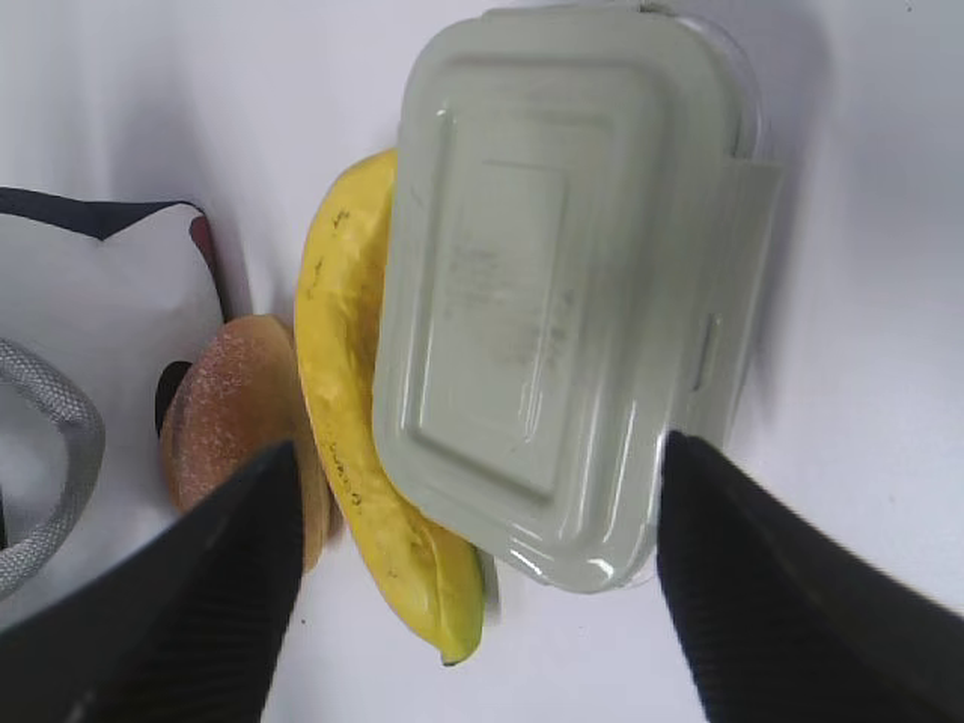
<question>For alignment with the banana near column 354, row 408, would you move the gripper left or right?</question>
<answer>My answer: left.</answer>
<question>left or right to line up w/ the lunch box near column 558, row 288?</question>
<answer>That's right.</answer>
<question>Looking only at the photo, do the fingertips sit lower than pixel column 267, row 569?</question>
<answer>Nope.</answer>
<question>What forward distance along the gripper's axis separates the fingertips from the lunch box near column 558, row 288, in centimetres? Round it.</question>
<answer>That'd be 7 cm.</answer>
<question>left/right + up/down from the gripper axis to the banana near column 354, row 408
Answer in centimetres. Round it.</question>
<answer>You'd move 4 cm to the left and 7 cm down.</answer>
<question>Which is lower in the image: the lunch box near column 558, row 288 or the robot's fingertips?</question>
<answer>The robot's fingertips are lower in the image.</answer>
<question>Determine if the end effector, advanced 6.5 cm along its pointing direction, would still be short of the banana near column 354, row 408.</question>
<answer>yep</answer>
